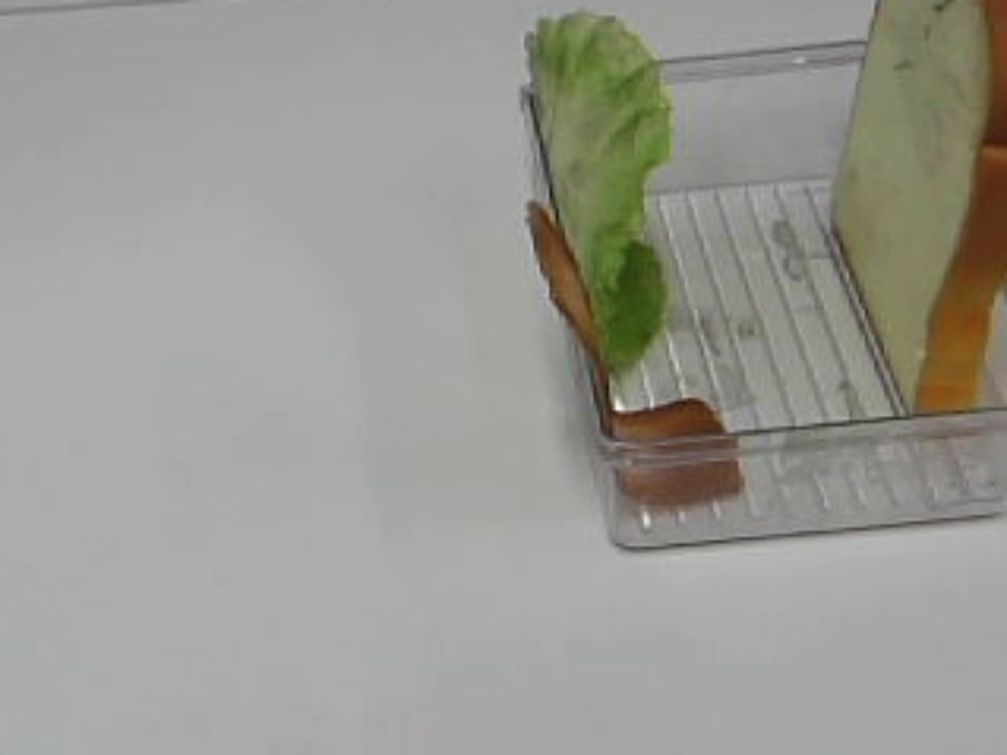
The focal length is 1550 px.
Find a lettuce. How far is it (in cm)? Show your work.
Location: (607, 115)
Endpoints: (587, 14), (643, 351)
Size in pixels = √((643 - 587)² + (351 - 14)²) = 342 px
Actual size ≈ 10.7 cm
Depth = focal length × actual size / size in pixels = 1550 × 10.7 / 342 = 48.5 cm
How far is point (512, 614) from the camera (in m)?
0.455
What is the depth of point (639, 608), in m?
0.455
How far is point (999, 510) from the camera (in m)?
0.468
